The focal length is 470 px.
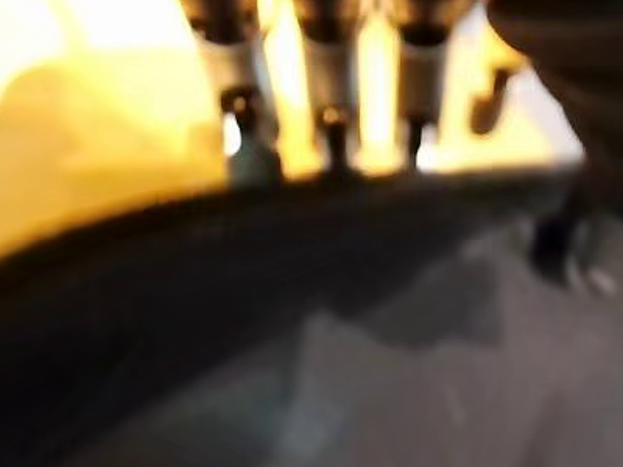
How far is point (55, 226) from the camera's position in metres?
0.104

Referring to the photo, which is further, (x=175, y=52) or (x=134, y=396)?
(x=175, y=52)

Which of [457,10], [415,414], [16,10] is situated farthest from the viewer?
[16,10]

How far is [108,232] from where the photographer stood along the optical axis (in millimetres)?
100

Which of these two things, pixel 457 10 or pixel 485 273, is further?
pixel 485 273

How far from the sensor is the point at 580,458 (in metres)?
0.115

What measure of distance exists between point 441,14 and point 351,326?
0.067 meters

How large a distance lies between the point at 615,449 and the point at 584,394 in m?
0.016

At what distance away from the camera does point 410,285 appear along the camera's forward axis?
4.56 inches

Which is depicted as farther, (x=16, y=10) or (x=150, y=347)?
(x=16, y=10)

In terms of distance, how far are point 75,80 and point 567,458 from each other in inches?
6.92

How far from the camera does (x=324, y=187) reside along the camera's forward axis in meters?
0.115

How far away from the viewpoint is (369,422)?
0.103 metres

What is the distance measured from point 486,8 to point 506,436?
98mm

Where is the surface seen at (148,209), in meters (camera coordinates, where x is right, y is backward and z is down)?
(-0.034, -0.105, -0.005)

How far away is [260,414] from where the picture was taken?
9.8cm

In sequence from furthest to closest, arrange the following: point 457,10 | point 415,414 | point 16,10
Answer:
point 16,10
point 415,414
point 457,10

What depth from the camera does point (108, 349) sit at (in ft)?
0.305

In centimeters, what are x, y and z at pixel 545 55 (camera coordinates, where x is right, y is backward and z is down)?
(2.8, -5.4, -2.2)

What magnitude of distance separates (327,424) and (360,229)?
45 millimetres

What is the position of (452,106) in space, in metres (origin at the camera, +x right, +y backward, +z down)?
(0.038, -0.122, -0.034)

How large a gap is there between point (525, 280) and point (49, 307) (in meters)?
0.114

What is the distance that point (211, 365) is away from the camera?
0.098 metres
